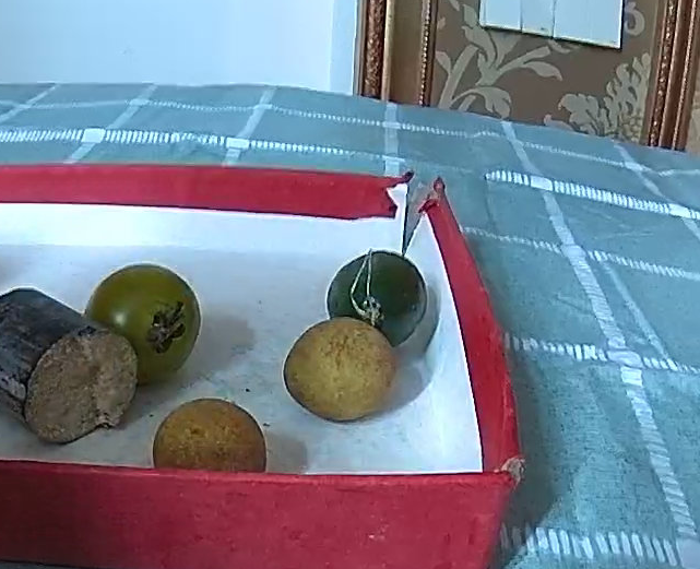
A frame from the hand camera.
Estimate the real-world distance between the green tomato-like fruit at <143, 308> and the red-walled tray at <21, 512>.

0.080 m

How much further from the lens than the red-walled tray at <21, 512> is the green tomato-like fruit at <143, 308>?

0.068 m

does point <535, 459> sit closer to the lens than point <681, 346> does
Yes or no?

yes

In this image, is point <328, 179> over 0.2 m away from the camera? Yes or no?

yes

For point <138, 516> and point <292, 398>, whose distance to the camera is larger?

point <292, 398>

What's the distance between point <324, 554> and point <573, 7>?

0.831 m

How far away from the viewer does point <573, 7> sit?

0.859 m

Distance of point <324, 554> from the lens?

0.164 m

